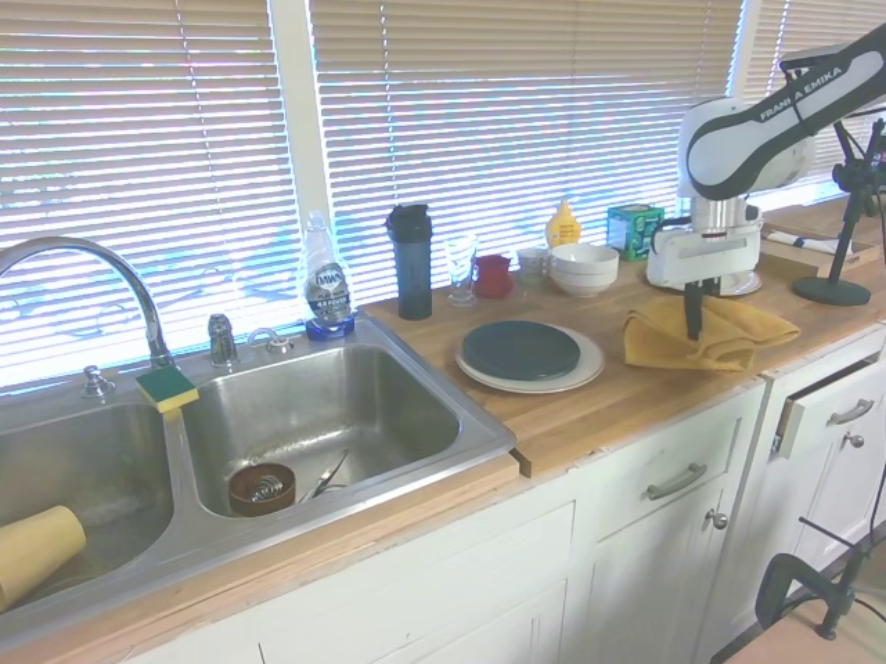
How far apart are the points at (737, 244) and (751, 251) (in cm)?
3.1
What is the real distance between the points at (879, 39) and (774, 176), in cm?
17.6
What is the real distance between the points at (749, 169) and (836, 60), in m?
0.13
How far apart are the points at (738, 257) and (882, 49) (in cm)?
35.7
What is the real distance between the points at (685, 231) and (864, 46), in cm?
29.9
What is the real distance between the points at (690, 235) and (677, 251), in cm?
2.9
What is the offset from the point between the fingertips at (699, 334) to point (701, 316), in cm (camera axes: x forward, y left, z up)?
-2.3, 0.9, 2.8
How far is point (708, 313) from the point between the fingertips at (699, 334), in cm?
3.8
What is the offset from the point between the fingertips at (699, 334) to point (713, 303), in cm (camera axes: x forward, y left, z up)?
-1.9, -1.3, 4.8
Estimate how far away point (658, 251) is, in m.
0.80
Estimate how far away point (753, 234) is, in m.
0.85
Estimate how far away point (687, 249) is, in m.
0.81
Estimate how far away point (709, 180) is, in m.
0.68
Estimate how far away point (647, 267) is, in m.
0.82
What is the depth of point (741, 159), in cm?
64.8
